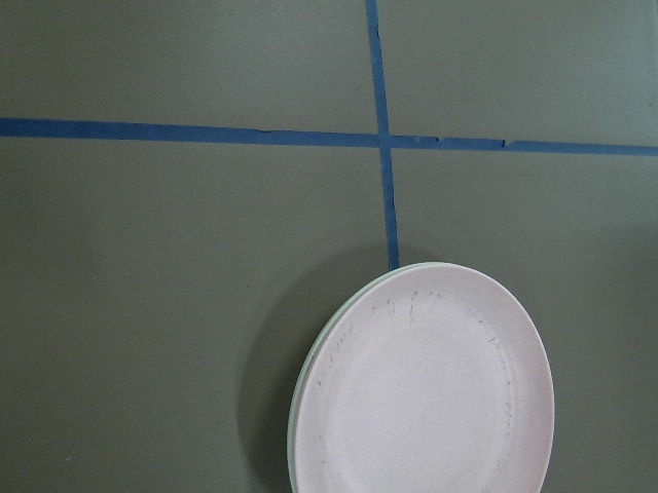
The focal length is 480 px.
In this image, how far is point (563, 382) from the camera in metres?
0.442

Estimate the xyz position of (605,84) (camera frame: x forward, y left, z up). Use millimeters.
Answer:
(484, -280, 167)

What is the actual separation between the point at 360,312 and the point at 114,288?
0.151 meters

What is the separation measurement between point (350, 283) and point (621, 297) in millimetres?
318

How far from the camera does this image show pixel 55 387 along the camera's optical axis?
0.259 meters

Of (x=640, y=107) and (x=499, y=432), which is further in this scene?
(x=640, y=107)

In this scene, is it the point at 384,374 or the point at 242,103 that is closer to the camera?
the point at 242,103

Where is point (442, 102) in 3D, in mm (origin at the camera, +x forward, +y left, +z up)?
(386, -91, 119)

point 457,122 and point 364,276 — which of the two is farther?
point 457,122

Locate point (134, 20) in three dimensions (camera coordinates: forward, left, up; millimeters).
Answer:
(282, 116, 136)

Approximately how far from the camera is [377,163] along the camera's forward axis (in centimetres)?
35.6

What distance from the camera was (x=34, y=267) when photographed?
256 mm

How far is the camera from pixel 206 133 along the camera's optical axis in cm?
30.0

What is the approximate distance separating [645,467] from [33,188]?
0.606 m

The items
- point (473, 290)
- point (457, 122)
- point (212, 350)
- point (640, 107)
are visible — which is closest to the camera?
point (212, 350)

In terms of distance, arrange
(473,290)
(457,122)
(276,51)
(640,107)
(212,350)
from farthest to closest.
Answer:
(640,107) → (457,122) → (473,290) → (276,51) → (212,350)

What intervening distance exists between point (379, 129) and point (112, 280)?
0.212 meters

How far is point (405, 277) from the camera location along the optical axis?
0.327m

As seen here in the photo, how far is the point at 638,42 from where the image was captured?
0.514 m

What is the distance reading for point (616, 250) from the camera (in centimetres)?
48.4

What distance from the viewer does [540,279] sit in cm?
43.2

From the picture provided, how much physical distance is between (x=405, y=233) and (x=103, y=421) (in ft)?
0.775

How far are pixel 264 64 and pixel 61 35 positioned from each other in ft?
0.391
